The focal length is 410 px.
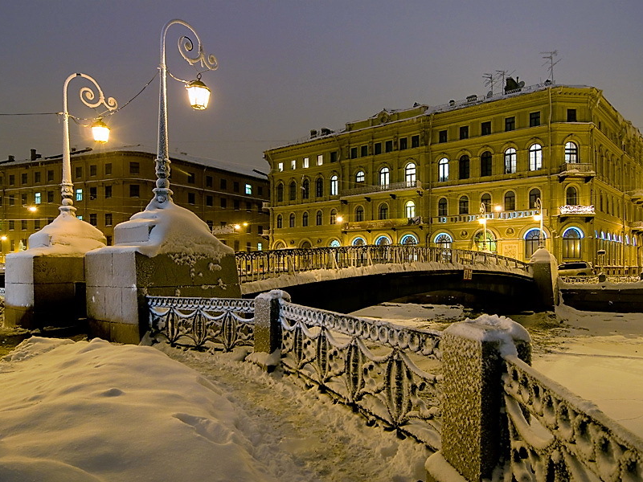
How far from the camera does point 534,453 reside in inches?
96.0

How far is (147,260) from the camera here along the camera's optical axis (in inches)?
317

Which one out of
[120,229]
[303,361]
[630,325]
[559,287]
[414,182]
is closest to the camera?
[303,361]

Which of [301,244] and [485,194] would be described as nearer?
[485,194]

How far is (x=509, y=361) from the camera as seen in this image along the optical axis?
275 cm

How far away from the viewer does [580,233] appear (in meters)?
33.7

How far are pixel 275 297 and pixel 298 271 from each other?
660 cm

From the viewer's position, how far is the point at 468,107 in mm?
38050

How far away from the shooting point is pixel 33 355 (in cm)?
640

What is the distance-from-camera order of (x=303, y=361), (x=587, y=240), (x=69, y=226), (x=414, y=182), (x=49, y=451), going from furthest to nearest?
1. (x=414, y=182)
2. (x=587, y=240)
3. (x=69, y=226)
4. (x=303, y=361)
5. (x=49, y=451)

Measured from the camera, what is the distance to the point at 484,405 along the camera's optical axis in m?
2.83

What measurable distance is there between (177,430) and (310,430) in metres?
1.59

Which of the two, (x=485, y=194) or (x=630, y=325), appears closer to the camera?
(x=630, y=325)

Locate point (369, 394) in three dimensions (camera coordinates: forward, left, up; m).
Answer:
(4.61, -0.54, -1.71)

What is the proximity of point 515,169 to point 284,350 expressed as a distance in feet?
118

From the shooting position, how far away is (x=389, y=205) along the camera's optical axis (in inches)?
1693

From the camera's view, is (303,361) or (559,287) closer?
(303,361)

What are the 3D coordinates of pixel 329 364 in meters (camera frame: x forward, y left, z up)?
(5.44, -0.10, -1.62)

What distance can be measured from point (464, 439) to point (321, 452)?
162 centimetres

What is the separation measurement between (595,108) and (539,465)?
41.7 meters

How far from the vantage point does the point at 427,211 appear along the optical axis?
4068cm

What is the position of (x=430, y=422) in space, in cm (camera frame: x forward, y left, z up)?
(389, -103, -171)

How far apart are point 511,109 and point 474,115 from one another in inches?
127
